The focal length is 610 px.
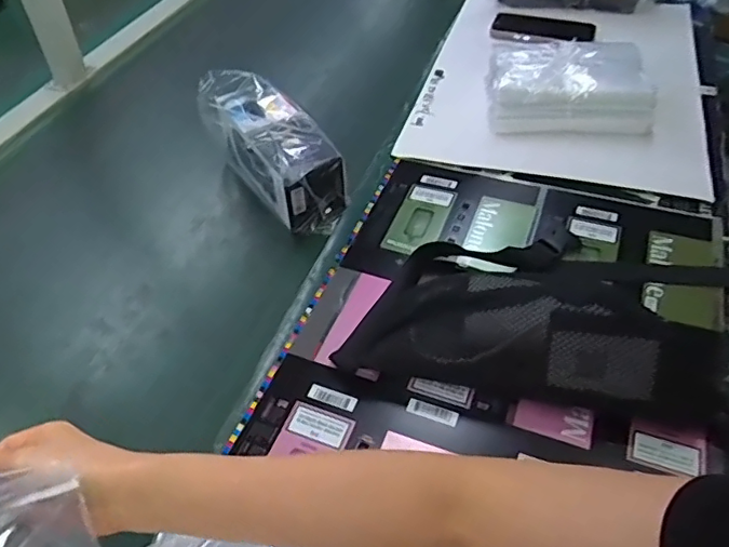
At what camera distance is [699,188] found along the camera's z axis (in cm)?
87.0

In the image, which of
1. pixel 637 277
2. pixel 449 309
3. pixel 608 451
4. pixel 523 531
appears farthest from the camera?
pixel 637 277

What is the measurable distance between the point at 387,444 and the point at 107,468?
0.23 metres

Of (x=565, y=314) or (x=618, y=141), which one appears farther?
(x=618, y=141)

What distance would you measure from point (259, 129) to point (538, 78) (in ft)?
1.17

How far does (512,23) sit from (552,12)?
78mm

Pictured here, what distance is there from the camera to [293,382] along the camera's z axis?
0.54 metres

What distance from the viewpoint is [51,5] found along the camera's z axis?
2.891 feet

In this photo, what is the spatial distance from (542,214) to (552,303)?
19.9cm

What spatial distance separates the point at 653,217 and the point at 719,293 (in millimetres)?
113

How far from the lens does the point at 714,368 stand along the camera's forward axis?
21.23 inches

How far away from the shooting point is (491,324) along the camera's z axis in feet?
1.75

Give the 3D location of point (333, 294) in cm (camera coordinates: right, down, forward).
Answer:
(-3.1, 2.1, 60.3)

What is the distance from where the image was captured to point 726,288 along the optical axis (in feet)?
1.96

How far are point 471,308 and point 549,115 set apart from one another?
0.35 meters

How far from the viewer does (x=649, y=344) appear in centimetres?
47.8

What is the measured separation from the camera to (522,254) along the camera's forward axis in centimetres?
61.8

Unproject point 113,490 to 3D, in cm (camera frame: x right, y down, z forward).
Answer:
(-14.6, 12.6, 34.9)

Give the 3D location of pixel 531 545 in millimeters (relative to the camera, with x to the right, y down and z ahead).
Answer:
(96, 156, 352)

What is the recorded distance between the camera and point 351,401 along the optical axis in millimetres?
525

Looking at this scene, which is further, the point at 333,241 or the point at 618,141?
the point at 618,141

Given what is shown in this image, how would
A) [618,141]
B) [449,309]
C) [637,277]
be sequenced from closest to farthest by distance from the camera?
[449,309], [637,277], [618,141]
